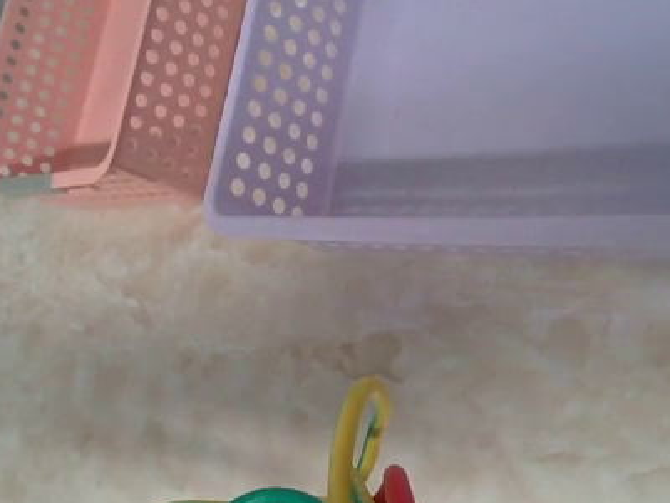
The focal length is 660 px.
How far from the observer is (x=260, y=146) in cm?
36.3

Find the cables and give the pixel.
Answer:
(365, 463)

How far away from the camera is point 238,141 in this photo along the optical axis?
0.352m

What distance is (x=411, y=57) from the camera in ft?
1.279

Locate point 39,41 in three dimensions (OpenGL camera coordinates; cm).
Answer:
(-25.1, 17.8, -58.2)

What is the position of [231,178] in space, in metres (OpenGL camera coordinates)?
(-0.053, 0.037, -0.348)

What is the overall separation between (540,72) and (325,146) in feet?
0.426

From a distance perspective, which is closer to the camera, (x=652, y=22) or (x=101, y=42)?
(x=652, y=22)

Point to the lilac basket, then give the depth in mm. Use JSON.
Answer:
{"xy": [530, 59], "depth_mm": 341}

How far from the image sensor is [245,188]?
0.355 meters

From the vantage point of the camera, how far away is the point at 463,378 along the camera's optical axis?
0.317 m

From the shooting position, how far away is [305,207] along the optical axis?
0.388 m

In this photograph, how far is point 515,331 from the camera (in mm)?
308

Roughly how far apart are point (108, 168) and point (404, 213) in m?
0.183

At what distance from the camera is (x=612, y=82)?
310 millimetres

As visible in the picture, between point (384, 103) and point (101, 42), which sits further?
point (101, 42)

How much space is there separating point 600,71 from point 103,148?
41.2cm

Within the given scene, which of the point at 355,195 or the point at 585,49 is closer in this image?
the point at 585,49

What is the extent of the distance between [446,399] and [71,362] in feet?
1.097
